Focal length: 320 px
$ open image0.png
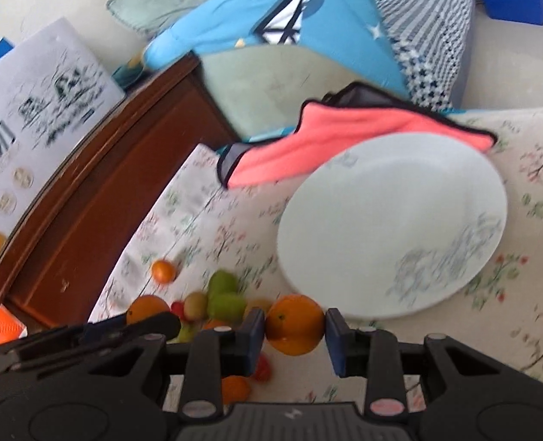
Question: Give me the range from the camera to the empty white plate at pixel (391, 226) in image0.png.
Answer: ~25 centimetres

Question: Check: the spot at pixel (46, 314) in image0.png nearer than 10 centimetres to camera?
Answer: No

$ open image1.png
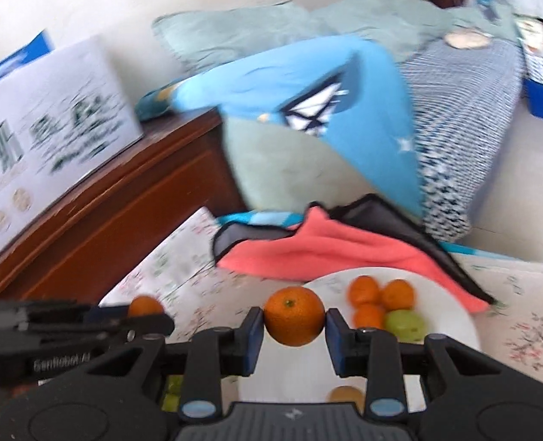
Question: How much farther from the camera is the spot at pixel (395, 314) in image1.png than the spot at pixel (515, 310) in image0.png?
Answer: 8 centimetres

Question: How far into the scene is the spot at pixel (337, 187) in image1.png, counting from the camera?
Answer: ~41 centimetres

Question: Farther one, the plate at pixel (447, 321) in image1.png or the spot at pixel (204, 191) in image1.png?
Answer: The spot at pixel (204, 191) in image1.png

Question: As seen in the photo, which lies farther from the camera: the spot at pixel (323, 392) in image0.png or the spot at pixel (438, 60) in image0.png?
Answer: The spot at pixel (438, 60) in image0.png

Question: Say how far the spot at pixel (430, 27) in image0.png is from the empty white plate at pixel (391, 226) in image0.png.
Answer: ~54 centimetres

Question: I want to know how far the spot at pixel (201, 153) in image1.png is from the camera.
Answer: ~50 centimetres

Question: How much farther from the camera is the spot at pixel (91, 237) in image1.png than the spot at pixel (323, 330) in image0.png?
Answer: 26 centimetres

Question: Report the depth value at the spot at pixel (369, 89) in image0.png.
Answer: ~37 centimetres

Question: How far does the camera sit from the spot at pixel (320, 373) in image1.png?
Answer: ~24 centimetres

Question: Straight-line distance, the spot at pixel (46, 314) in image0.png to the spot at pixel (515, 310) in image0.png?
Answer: ~51 centimetres

